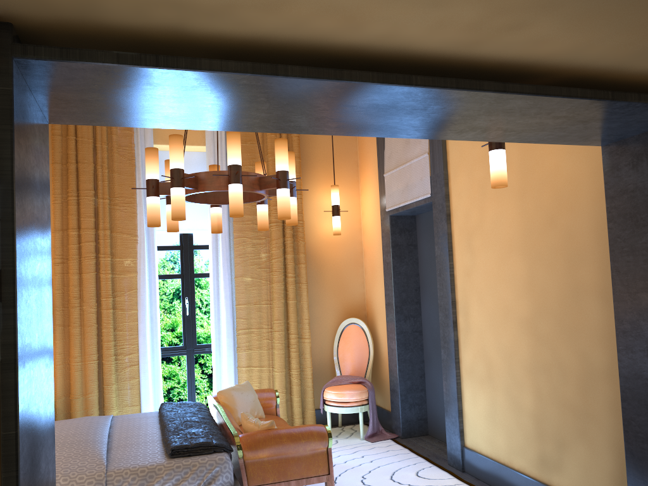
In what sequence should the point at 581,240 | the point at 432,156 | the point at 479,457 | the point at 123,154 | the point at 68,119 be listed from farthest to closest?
the point at 123,154, the point at 432,156, the point at 479,457, the point at 581,240, the point at 68,119

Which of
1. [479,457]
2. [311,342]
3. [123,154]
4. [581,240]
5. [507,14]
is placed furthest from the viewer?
[311,342]

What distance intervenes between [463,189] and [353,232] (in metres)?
2.10

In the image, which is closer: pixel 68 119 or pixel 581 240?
pixel 68 119

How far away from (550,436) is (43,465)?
2.90 m

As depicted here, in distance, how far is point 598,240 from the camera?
3.05 meters

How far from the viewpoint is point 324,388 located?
555 centimetres

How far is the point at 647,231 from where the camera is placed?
2.50 metres

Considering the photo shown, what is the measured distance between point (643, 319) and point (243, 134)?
4250 mm

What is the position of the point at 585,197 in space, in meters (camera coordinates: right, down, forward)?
(1.46, -0.32, 3.13)

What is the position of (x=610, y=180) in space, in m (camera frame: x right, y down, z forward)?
(1.37, -0.36, 2.68)

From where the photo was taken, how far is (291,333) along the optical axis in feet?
18.8

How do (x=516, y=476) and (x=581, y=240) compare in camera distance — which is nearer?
(x=581, y=240)

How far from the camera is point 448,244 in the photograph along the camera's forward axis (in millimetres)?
4472

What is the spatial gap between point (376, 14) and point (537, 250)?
245cm

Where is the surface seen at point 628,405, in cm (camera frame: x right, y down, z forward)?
(142, 71, 262)

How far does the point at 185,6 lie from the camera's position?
1386mm

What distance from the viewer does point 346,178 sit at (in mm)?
6265

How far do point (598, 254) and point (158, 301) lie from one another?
399cm

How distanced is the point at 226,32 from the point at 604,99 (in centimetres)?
136

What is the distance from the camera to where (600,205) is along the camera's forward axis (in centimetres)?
303

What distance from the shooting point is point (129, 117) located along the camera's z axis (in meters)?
1.94

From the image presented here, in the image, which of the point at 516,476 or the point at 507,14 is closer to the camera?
the point at 507,14
